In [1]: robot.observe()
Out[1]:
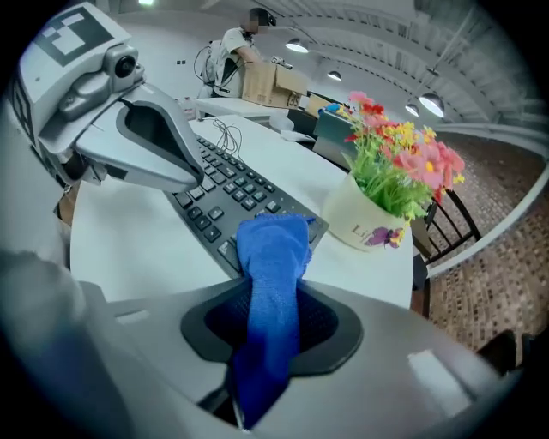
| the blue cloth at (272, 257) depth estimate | 3.9 inches |
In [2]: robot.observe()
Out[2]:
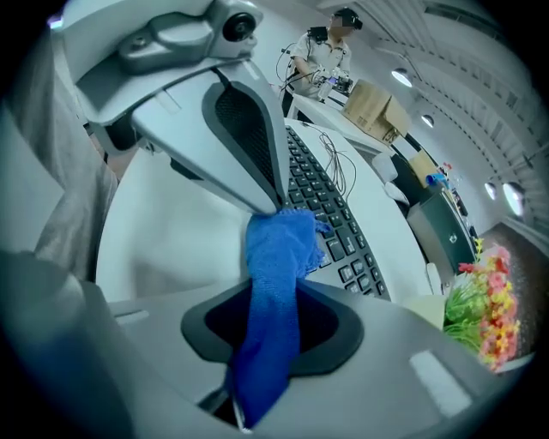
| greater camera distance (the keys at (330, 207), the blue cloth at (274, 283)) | the keys |
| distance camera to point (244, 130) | 3.3 inches |
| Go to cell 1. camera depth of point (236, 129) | 14.7 inches |
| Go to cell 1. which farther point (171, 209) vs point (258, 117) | point (258, 117) |
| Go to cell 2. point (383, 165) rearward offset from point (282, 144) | 10.0 inches |
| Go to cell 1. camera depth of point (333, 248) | 7.1 inches |
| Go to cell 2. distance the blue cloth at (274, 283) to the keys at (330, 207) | 4.8 inches |
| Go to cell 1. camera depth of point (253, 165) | 10.3 inches |
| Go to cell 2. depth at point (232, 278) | 4.6 inches |
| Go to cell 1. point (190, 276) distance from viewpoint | 4.6 inches |
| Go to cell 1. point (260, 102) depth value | 30.6 inches |
